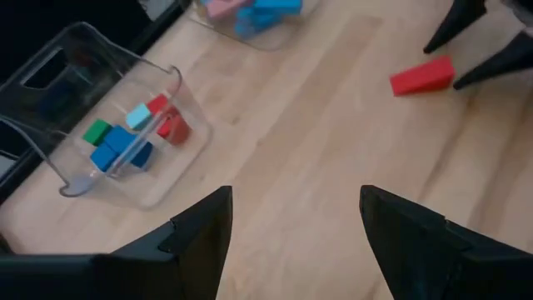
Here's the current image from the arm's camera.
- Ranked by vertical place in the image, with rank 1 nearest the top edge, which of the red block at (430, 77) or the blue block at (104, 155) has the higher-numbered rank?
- The blue block.
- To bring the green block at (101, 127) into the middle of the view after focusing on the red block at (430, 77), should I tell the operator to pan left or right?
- Left.
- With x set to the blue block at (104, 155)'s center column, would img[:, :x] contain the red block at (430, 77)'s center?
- No.
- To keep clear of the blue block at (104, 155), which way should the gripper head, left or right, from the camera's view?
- Right.
